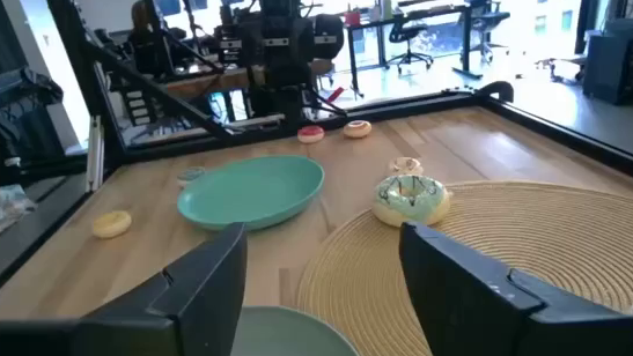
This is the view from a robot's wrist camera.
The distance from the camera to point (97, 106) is 0.67 metres.
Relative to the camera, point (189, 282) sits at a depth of 0.07 metres.
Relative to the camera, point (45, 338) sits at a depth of 0.03 metres.
